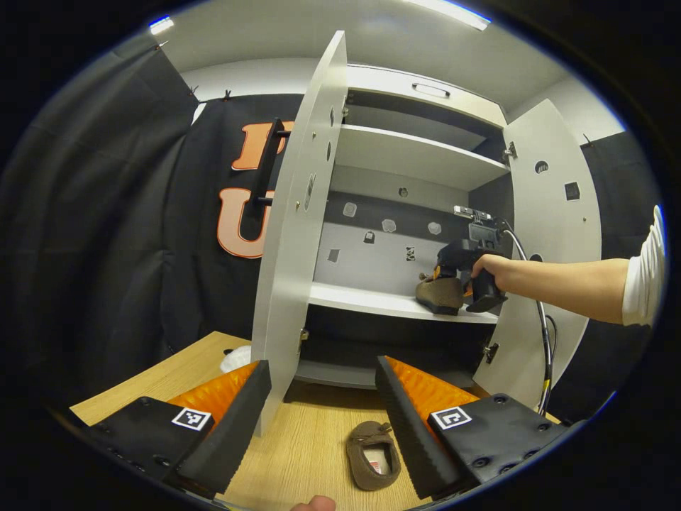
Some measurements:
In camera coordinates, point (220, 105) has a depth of 81.6 cm.
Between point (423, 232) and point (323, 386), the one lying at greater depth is point (423, 232).
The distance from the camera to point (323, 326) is 68.3 cm.
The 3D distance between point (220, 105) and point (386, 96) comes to 90.3 cm.
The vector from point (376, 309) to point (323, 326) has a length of 29.0 cm.
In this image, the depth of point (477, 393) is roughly 38.6 cm.
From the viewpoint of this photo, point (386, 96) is 50.0 cm away.
